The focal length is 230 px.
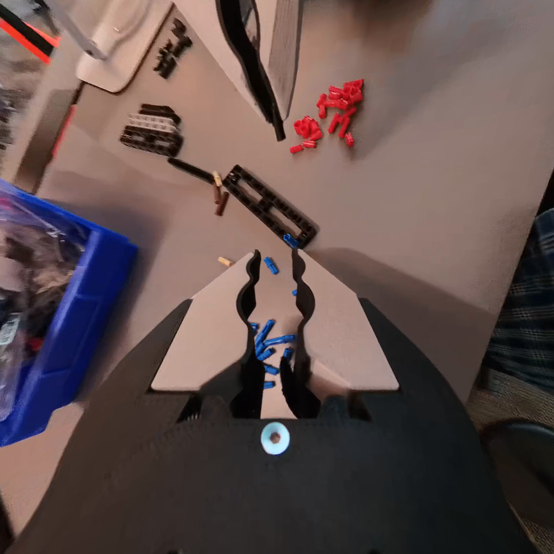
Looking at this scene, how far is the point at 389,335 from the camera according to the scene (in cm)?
7.8

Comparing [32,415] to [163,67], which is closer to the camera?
[32,415]

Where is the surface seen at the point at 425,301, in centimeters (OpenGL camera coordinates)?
(9.4, -1.5, -14.7)

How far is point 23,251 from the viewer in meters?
0.248

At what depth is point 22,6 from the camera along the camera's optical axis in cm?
299.4

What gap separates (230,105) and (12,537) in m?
0.525

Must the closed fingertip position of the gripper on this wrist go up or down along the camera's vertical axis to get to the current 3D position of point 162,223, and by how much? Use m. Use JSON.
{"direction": "up", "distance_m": 0.042}

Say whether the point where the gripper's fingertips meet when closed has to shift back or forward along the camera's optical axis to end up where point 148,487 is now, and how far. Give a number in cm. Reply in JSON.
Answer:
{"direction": "back", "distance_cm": 10.9}

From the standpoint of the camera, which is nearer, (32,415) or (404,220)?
(404,220)

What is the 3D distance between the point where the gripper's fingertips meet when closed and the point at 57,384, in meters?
0.244

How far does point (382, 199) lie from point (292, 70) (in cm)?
10.1

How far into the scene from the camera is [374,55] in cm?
18.9

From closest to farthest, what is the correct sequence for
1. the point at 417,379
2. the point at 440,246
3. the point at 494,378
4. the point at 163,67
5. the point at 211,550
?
1. the point at 211,550
2. the point at 417,379
3. the point at 440,246
4. the point at 163,67
5. the point at 494,378

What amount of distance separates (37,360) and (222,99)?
1.007ft

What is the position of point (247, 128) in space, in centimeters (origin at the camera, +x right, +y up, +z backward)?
(-2.9, 14.6, -22.8)

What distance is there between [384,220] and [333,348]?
12.5cm

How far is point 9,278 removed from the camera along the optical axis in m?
0.215

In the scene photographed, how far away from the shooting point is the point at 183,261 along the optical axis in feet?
0.753

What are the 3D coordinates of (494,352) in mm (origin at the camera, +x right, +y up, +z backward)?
(206, -72, -221)

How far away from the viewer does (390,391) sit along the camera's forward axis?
0.062m

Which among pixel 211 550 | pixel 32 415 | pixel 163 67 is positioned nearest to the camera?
pixel 211 550

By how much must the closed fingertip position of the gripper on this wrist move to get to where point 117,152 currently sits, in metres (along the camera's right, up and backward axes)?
(-0.211, 0.149, -0.155)

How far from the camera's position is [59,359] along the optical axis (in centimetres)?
21.1

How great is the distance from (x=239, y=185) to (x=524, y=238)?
20.8 cm

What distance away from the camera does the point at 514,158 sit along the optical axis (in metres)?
0.141

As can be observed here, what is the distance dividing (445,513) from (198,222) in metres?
0.239

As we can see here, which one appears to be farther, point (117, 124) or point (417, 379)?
point (117, 124)
